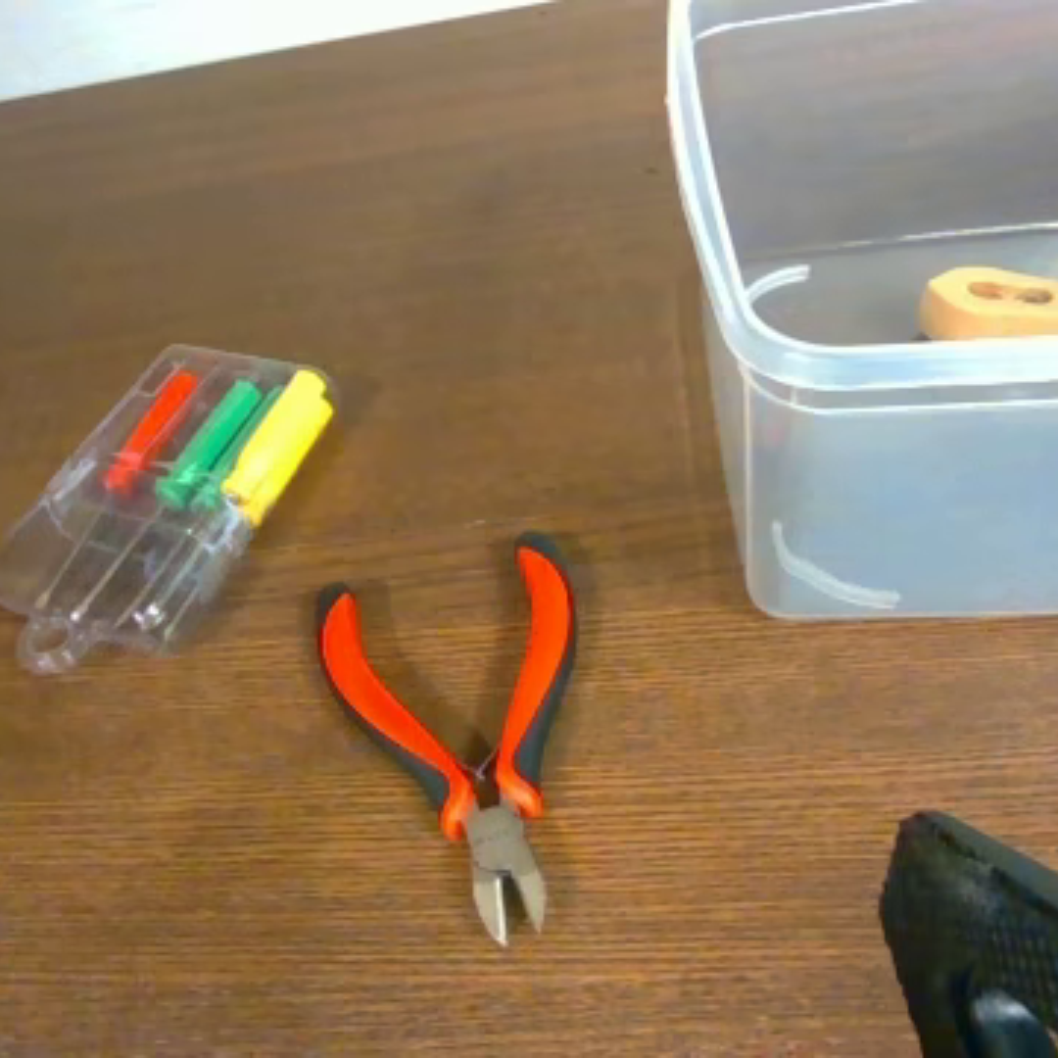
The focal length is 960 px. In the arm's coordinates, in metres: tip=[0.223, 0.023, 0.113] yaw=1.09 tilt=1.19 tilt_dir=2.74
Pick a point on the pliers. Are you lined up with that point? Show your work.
Pliers: pixel (474, 821)
Spot straight below the gripper: below the image
Gap right in the image: about -0.011 m
Gap up in the image: about 0.058 m
Image right, in the arm's axes = (cos(yaw), sin(yaw)) = (cos(1.09), sin(1.09)) = (0.462, 0.887)
Image up, in the arm's axes = (-sin(yaw), cos(yaw)) = (-0.887, 0.462)
Move = gap right * image right + gap up * image up = -0.011 * (0.462, 0.887) + 0.058 * (-0.887, 0.462) = (-0.057, 0.017) m
New position = tip + move = (0.223, 0.023) + (-0.057, 0.017) = (0.166, 0.040) m
Length of the move = sqrt((-0.057)^2 + 0.017^2) = 0.059 m
Lined up (within 0.02 m)? 0.059 >= 0.02, so no
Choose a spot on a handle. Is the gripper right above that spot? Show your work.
Handle: pixel (368, 703)
Spot straight below the gripper: below the image
Gap right in the image: about -0.038 m
Gap up in the image: about 0.091 m
Image right, in the arm's axes = (cos(yaw), sin(yaw)) = (cos(1.09), sin(1.09)) = (0.462, 0.887)
Image up, in the arm's axes = (-sin(yaw), cos(yaw)) = (-0.887, 0.462)
Move = gap right * image right + gap up * image up = -0.038 * (0.462, 0.887) + 0.091 * (-0.887, 0.462) = (-0.098, 0.008) m
New position = tip + move = (0.223, 0.023) + (-0.098, 0.008) = (0.125, 0.031) m
Length of the move = sqrt((-0.098)^2 + 0.008^2) = 0.098 m
Lined up (within 0.02 m)? 0.098 >= 0.02, so no
